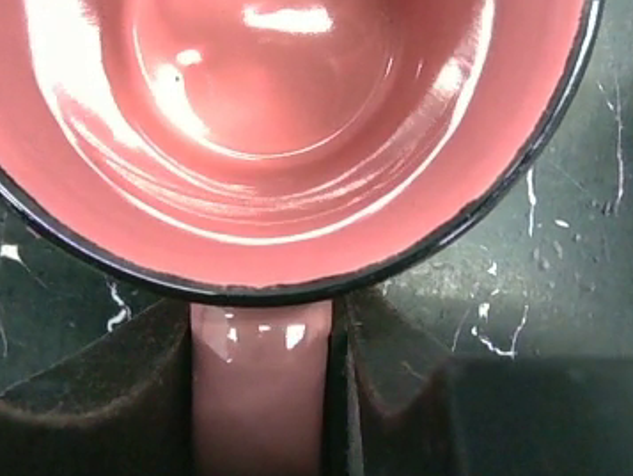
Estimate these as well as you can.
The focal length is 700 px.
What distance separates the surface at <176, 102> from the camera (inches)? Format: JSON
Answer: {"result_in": 4.9}
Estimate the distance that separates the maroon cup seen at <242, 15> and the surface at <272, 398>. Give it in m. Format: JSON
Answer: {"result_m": 0.067}
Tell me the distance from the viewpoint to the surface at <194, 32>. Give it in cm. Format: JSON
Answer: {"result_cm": 12.4}
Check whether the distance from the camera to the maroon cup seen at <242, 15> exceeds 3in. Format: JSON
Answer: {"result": true}
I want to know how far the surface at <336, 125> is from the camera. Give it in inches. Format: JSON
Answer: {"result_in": 5.0}
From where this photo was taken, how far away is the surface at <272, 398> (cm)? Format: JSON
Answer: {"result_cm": 10.3}
